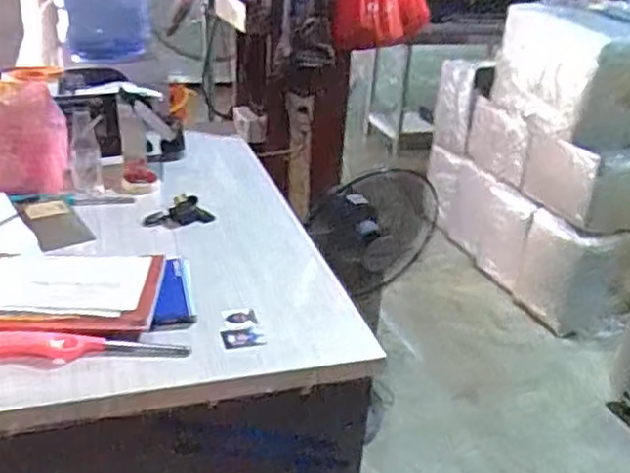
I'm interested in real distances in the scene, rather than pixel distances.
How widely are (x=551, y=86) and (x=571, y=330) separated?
33.90 inches

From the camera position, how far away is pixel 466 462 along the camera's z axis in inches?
76.28

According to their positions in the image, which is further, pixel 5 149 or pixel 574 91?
pixel 574 91

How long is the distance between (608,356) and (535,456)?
0.580 metres

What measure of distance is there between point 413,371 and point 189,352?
4.645 feet

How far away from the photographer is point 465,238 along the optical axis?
9.580 ft

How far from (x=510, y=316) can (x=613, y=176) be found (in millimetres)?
623

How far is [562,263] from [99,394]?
192.7cm

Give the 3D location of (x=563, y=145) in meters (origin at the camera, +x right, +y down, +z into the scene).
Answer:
(0.824, -0.304, 2.305)

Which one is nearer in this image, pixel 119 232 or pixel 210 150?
pixel 119 232

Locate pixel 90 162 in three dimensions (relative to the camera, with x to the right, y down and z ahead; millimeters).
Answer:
(-489, -160, 1490)

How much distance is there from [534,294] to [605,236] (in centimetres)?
32.5

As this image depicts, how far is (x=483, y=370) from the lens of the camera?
2.282 metres

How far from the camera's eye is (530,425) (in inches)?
80.91

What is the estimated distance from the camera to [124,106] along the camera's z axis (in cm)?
150.5

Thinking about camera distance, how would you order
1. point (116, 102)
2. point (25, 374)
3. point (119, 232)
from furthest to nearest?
point (116, 102)
point (119, 232)
point (25, 374)

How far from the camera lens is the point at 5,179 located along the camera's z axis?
1.349m

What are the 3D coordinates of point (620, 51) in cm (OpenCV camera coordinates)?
(90.5, -54.8, 205.5)

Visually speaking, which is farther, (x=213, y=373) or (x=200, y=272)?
(x=200, y=272)

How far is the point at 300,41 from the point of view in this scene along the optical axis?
1.722 meters

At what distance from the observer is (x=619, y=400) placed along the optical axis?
212.8cm

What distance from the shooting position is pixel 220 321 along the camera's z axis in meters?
1.030

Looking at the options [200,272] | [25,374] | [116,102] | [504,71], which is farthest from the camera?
[504,71]
